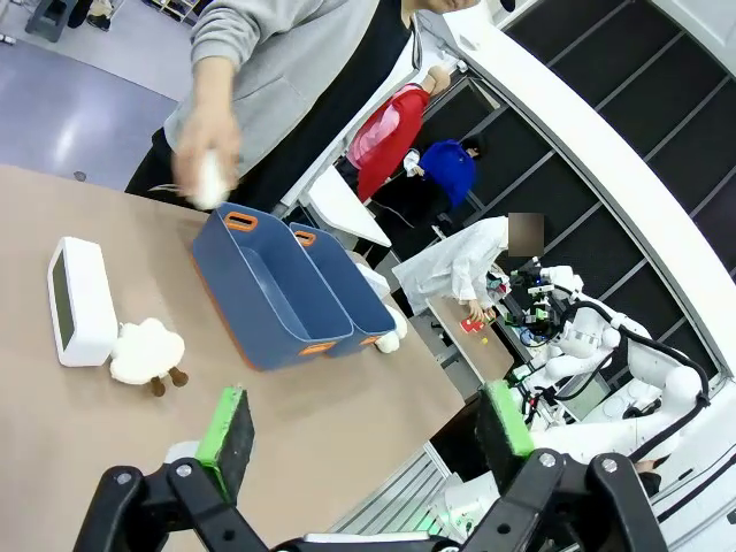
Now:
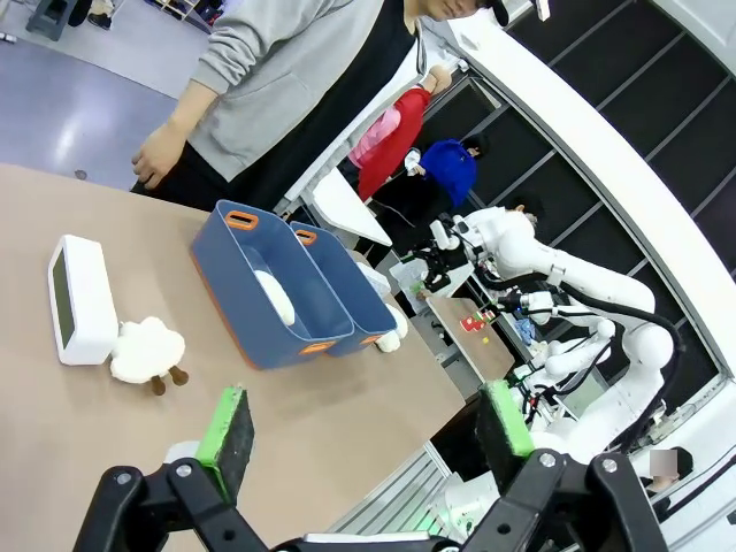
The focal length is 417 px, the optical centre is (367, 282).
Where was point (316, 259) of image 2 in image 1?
[315, 260]
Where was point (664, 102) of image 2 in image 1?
[663, 103]
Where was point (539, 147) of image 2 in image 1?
[538, 148]
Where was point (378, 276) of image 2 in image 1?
[378, 277]
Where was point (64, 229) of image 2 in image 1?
[64, 231]
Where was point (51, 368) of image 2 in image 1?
[51, 369]
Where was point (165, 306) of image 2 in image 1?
[164, 308]
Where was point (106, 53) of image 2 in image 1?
[105, 54]
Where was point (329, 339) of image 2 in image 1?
[328, 340]
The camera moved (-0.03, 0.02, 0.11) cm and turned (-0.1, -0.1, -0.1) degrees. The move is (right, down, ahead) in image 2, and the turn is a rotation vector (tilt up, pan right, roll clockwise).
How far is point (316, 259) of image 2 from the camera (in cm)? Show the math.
Match in image 1: (315, 260)
Lens distortion: small
Without the rotation = (315, 260) rotated by (0.1, 0.1, 0.1) degrees = (316, 259)
Disparity in x = 316 - 316 = 0 px, too small to triangulate
Estimated depth ~ 98.6 cm
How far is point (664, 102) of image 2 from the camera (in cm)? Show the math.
Match in image 1: (663, 103)
Lens distortion: too large to triangulate
Estimated depth ~ 319.9 cm
